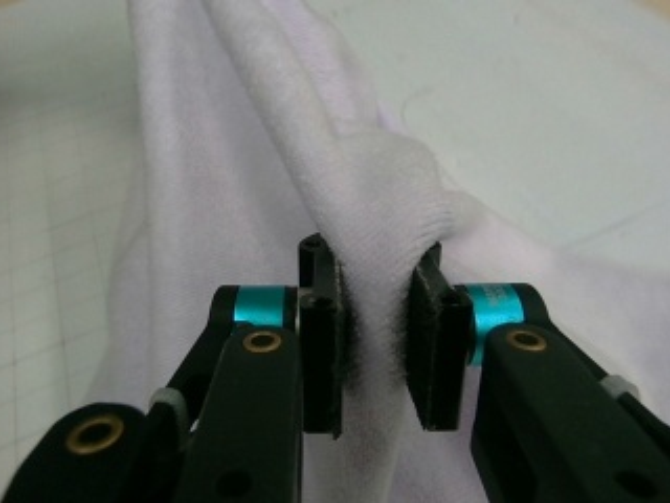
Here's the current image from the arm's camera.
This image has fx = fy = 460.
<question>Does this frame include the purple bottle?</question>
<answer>No</answer>
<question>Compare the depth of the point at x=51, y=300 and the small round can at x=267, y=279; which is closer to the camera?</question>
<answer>The camera can't see the small round can from here.</answer>
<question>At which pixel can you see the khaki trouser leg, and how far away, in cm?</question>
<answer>No khaki trouser leg in view, so I can't say.</answer>
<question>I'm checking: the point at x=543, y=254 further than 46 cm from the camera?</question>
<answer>No</answer>
